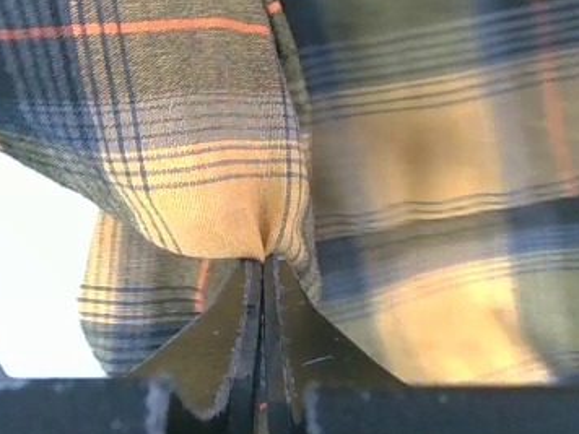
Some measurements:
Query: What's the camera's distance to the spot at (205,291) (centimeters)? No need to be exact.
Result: 17 centimeters
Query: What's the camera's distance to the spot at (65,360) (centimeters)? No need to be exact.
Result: 27 centimeters
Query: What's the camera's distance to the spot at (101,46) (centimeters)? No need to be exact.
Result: 14 centimeters
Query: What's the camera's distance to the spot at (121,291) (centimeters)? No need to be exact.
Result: 17 centimeters
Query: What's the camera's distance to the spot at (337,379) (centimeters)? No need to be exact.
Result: 8 centimeters
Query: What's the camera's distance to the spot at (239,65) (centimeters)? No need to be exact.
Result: 15 centimeters
